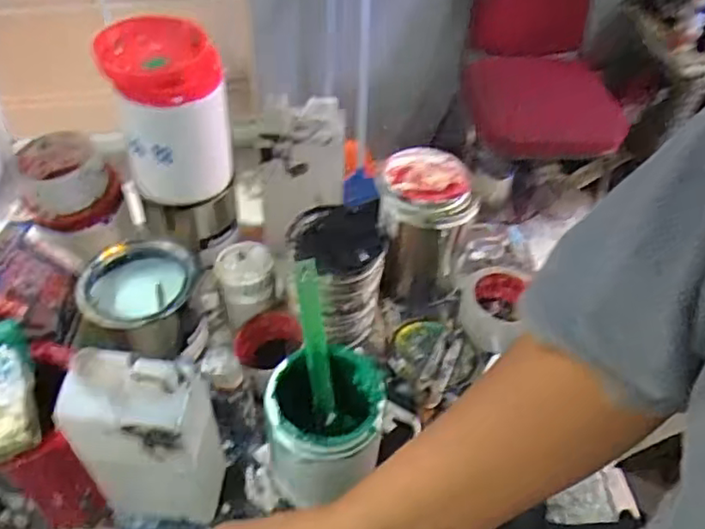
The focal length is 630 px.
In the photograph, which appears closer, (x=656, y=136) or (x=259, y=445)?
(x=259, y=445)

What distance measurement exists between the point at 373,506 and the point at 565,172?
205.3cm

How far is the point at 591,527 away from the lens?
0.603 m

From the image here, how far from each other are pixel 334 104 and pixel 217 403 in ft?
1.084

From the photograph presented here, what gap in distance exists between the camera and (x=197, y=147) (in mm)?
621

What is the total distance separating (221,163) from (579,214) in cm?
181.4

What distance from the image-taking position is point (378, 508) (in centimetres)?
33.7

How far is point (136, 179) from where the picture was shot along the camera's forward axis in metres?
0.656

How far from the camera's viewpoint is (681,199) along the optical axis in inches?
11.69

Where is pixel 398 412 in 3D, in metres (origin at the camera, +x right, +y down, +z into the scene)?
(0.048, 0.158, 0.678)

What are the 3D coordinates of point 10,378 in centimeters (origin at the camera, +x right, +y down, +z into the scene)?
(-26.7, 8.9, 49.0)

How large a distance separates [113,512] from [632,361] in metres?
0.480

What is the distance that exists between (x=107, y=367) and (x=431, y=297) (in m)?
0.450

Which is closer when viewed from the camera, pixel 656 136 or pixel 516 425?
pixel 516 425

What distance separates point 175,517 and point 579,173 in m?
1.974

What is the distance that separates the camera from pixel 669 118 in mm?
2083

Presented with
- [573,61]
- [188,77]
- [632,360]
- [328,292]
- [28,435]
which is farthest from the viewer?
[573,61]

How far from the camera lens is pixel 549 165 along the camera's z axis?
2.161 metres

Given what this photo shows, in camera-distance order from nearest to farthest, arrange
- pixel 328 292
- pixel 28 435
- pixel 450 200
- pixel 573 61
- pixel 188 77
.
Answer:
pixel 28 435
pixel 188 77
pixel 328 292
pixel 450 200
pixel 573 61

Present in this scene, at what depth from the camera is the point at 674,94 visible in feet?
6.265

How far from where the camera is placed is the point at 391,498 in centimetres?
33.9

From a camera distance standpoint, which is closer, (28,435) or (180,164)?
(28,435)

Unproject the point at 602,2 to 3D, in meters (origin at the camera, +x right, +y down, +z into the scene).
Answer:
(0.827, -0.869, 2.113)
